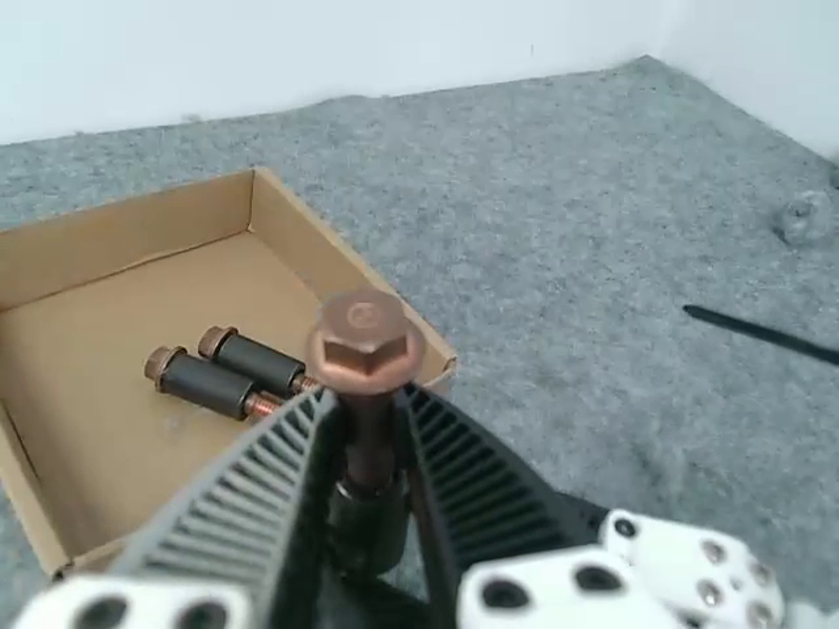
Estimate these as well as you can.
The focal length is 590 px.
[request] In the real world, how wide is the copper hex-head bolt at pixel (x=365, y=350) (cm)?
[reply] Around 2.3 centimeters, I'd say.
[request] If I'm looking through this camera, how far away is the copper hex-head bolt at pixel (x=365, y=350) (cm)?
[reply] The copper hex-head bolt at pixel (x=365, y=350) sits about 10.8 centimeters away.
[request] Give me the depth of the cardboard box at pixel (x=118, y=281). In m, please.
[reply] About 0.347 meters from the camera.
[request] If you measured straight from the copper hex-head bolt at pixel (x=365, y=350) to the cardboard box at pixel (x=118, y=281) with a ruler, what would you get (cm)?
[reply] Around 29.2 centimeters, point to point.
